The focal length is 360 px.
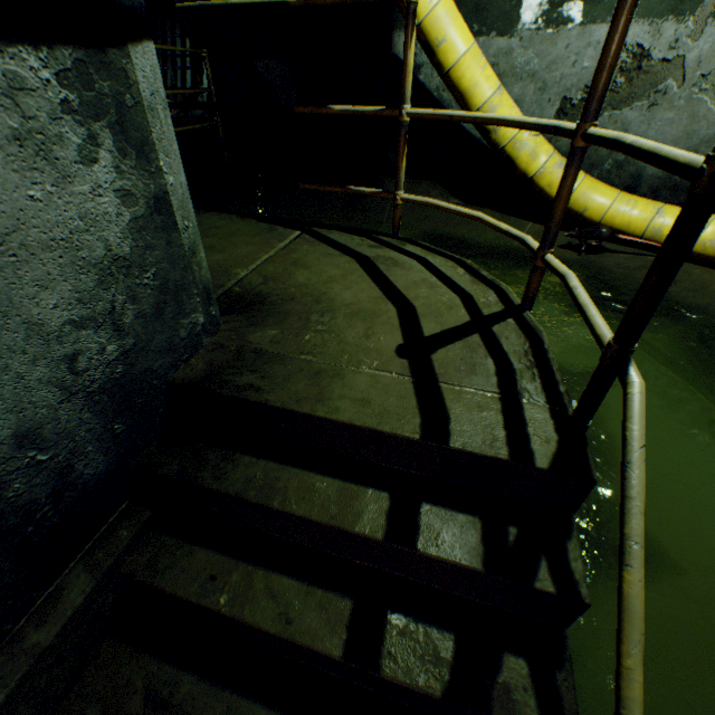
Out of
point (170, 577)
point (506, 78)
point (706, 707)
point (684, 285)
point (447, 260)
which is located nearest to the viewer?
point (170, 577)

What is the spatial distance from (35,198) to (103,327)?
1.14 ft

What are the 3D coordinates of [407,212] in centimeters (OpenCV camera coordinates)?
(72, -210, 518)

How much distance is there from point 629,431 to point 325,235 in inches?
85.1

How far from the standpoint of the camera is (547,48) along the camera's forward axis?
3.95m

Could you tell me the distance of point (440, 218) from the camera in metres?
5.04

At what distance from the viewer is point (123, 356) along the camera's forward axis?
110cm

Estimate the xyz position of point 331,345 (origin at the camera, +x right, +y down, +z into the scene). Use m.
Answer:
(-0.11, -0.05, 1.48)

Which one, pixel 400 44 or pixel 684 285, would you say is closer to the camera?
pixel 684 285

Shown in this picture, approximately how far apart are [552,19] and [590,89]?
3936mm

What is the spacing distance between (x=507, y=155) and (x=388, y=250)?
2.80 metres

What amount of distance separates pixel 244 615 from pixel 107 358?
837mm

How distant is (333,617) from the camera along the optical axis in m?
1.01

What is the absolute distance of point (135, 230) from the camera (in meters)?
1.06

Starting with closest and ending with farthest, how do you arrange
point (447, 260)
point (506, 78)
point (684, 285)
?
point (447, 260) → point (684, 285) → point (506, 78)

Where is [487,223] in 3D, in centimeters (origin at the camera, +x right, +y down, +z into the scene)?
(71, -73, 195)

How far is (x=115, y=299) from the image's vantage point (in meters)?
1.04

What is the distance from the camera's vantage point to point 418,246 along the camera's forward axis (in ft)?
7.79

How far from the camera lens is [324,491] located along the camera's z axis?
114 cm

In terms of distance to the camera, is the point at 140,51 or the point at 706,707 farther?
the point at 706,707

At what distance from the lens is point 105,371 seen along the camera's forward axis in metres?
1.05

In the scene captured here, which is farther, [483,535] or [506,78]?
[506,78]

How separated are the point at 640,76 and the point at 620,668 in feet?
16.9
